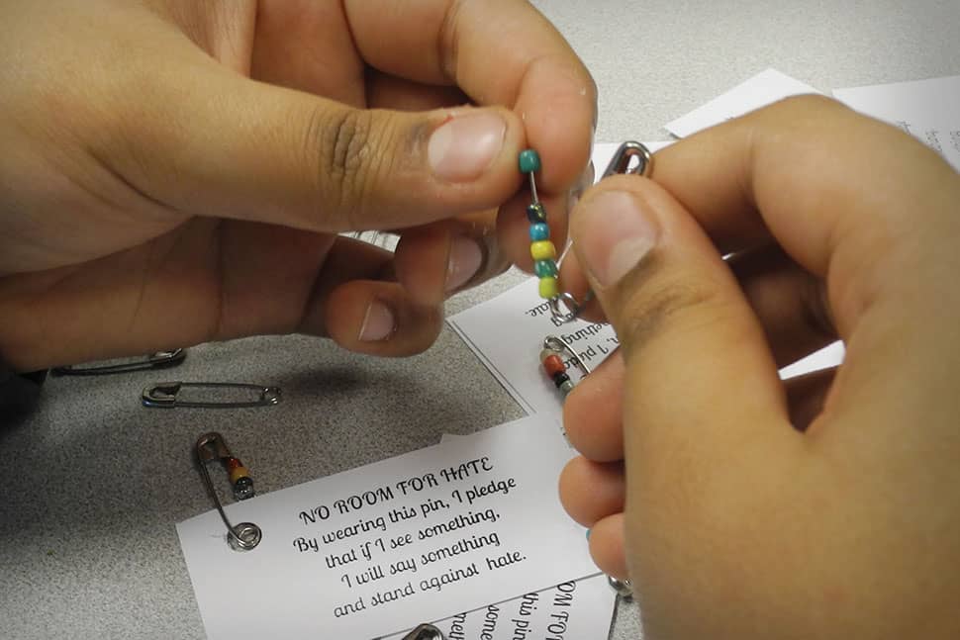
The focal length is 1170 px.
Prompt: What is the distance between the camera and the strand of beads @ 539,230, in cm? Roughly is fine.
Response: 19 cm

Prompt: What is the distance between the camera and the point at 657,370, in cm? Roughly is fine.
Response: 15 cm

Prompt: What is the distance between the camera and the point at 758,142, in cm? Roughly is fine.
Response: 17 cm

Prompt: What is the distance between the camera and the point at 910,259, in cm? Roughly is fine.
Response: 14 cm

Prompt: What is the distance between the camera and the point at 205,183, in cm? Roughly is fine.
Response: 19 cm

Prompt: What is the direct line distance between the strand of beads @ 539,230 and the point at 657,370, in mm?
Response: 49 mm

